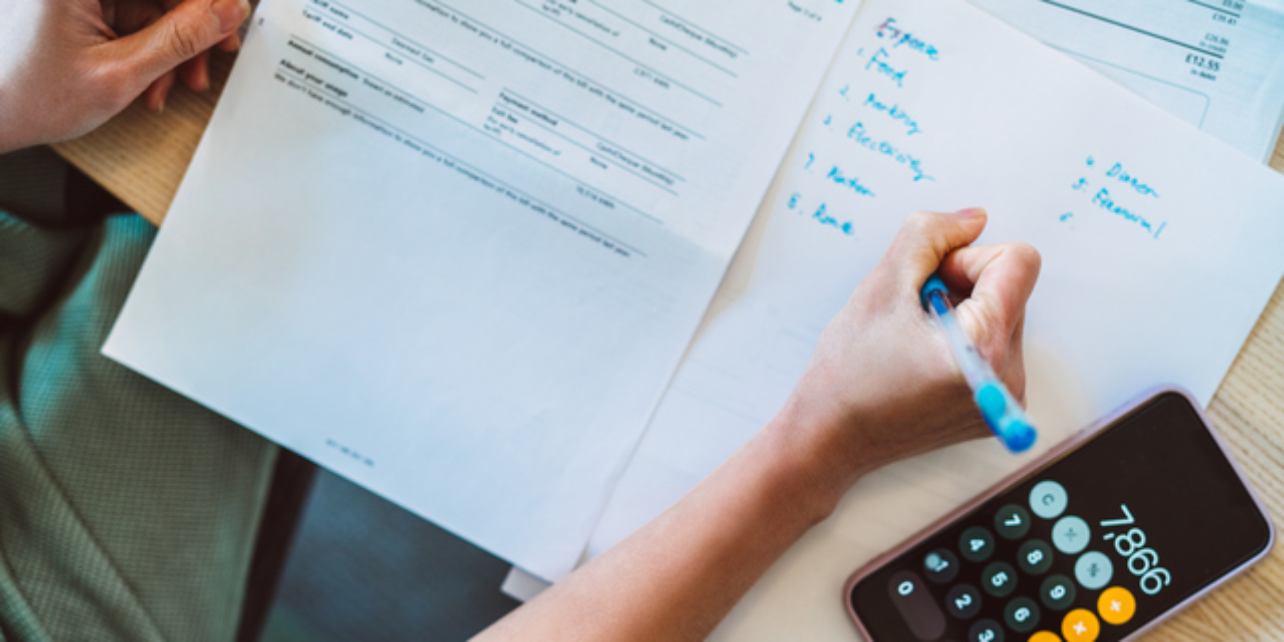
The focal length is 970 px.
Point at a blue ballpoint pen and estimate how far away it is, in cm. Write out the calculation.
Location: (980, 374)
Opposite edges: (927, 279), (1026, 450)
Span in the image = sqrt((1026 - 927)^2 + (450 - 279)^2) = 198 px
Actual span: about 7.6 cm
Depth = focal length * actual span / span in the image = 970 * 7.6 / 198 = 37.2 cm
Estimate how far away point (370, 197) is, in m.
0.520
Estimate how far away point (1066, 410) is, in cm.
51.0
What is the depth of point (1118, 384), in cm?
50.8
